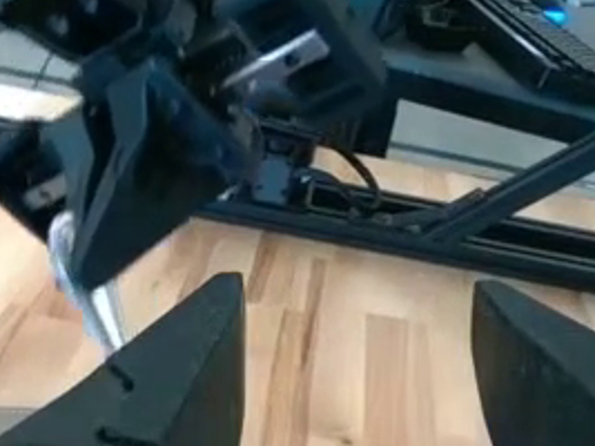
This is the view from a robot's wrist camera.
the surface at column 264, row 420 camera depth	0.419 m
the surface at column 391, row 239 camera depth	0.587 m
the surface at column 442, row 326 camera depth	0.522 m
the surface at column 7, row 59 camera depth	3.069 m
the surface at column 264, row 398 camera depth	0.433 m
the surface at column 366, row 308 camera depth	0.525 m
